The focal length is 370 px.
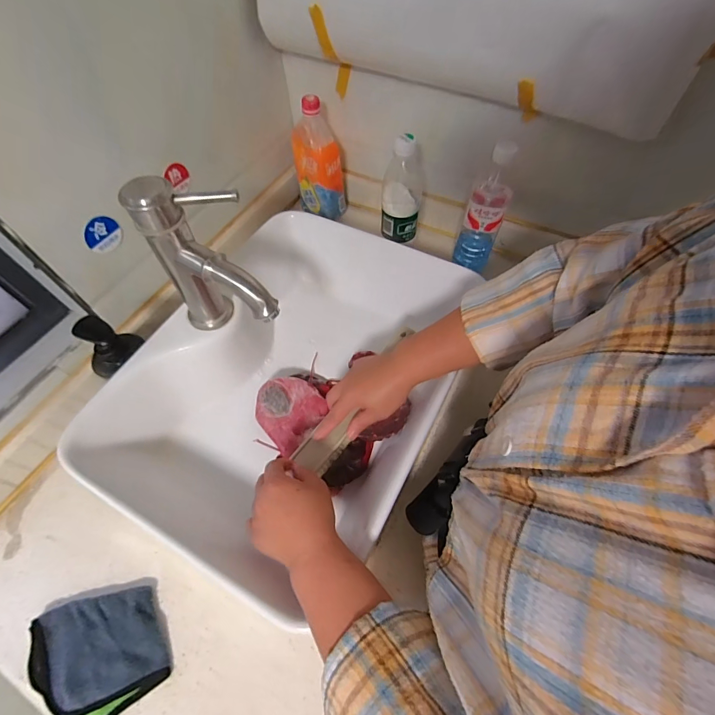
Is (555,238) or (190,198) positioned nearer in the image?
(190,198)

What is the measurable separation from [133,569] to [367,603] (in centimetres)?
34.1

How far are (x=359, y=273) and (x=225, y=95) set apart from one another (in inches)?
14.86

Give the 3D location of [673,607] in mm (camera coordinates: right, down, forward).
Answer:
(117, 93, 138)

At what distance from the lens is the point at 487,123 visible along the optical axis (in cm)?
56.6

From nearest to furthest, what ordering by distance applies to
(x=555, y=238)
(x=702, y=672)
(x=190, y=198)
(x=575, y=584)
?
1. (x=702, y=672)
2. (x=575, y=584)
3. (x=190, y=198)
4. (x=555, y=238)

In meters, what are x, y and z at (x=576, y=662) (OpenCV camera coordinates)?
(0.086, 0.119, 0.145)

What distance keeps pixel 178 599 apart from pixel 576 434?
0.48 m

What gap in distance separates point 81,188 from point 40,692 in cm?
57.5

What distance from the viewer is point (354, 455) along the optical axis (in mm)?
470

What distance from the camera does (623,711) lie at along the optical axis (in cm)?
13.1

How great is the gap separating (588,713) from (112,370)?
540 millimetres

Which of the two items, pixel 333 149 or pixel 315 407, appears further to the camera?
pixel 333 149

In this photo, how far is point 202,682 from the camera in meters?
0.40

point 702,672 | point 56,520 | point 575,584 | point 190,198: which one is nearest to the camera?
point 702,672

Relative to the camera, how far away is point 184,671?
0.41 metres

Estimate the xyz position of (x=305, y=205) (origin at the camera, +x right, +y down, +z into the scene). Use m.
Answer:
(-0.107, -0.311, 0.762)

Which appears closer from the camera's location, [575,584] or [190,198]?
[575,584]

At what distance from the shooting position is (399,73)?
568 millimetres

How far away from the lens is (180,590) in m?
0.45

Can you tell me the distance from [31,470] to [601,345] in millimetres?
689

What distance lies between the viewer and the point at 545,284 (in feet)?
1.14

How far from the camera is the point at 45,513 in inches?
19.64
